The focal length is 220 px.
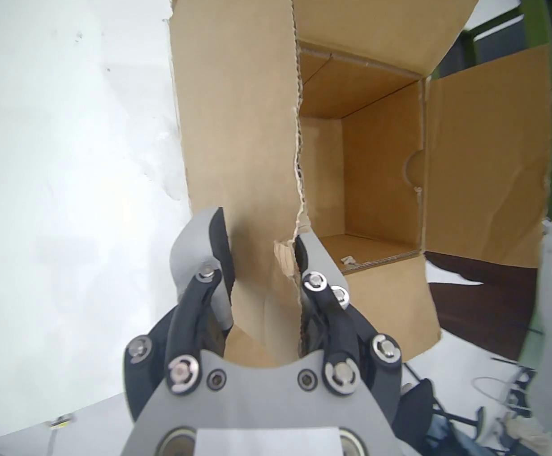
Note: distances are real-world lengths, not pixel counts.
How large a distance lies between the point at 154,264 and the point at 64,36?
0.33m

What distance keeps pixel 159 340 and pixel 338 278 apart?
0.241 ft

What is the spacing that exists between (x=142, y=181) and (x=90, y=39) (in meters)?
0.20

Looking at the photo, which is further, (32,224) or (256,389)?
(32,224)

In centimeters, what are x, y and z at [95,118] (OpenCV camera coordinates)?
(-23.9, -14.5, 25.8)

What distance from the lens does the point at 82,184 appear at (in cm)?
26.0

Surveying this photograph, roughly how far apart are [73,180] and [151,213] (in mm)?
104

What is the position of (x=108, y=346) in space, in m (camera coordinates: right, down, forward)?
(-0.251, 0.177, 0.293)

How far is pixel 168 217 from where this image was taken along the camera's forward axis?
0.31 metres

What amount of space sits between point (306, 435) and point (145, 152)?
345mm

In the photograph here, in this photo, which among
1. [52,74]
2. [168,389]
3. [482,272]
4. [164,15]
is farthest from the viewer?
[482,272]

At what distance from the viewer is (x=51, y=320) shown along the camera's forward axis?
259 mm

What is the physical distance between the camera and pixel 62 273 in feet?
0.85

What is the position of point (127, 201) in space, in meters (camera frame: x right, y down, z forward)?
(-0.209, -0.038, 0.285)

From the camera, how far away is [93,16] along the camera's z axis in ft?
0.79

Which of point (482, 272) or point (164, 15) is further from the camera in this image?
point (482, 272)

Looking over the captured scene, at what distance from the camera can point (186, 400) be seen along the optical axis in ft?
0.17

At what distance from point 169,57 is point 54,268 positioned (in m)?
0.33

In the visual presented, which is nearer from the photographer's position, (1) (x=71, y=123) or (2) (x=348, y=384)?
(2) (x=348, y=384)

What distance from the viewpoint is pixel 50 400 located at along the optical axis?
262 millimetres

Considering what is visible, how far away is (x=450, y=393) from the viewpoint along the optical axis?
73.48 inches

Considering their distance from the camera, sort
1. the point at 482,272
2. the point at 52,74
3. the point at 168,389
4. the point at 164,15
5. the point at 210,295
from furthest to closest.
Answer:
the point at 482,272
the point at 164,15
the point at 52,74
the point at 210,295
the point at 168,389

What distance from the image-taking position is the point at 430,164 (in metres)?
0.28
